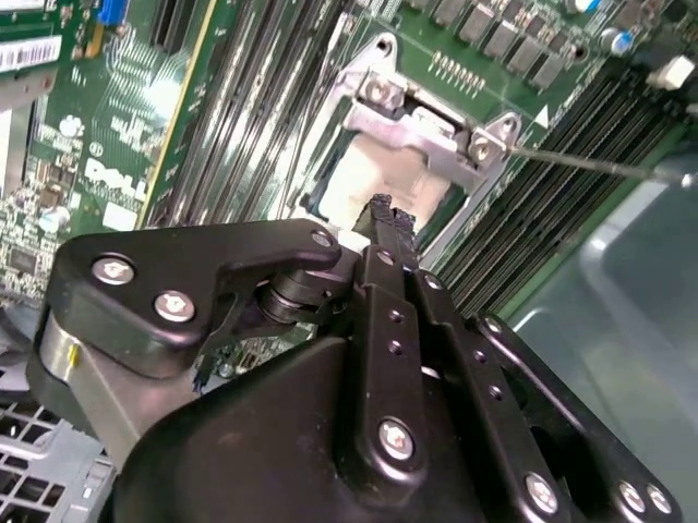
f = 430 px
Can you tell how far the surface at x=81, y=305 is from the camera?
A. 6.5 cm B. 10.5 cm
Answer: A.
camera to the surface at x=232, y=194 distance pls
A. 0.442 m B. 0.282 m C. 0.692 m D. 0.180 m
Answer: D.
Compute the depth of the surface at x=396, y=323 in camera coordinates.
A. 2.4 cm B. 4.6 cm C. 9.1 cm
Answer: C.
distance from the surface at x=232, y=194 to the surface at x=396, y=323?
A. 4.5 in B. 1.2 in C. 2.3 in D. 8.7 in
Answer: A.
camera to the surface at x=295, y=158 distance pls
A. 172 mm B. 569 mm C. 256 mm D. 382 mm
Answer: A.
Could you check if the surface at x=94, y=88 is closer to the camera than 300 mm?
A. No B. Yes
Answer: B.
